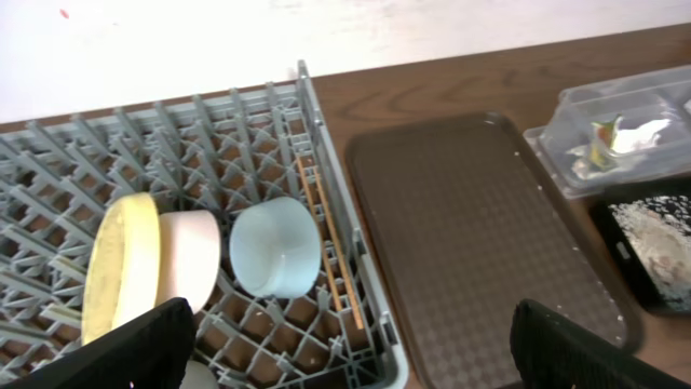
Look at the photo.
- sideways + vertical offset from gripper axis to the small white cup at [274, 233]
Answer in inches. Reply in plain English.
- In the gripper's frame, pointing the fingers straight at the small white cup at [274, 233] calls for a shift of 3.0 inches left and 4.9 inches down.
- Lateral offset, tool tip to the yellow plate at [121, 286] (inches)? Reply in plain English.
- The lateral move that lines the hand up with the yellow plate at [121, 286] is 7.5 inches left.
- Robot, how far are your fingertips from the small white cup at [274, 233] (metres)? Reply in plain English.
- From the fingertips, the distance to the small white cup at [274, 233] comes to 0.279 metres.
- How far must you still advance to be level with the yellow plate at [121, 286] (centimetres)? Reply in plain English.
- Moving straight along its axis, the tool tip reaches the level of the yellow plate at [121, 286] after 15.6 centimetres.
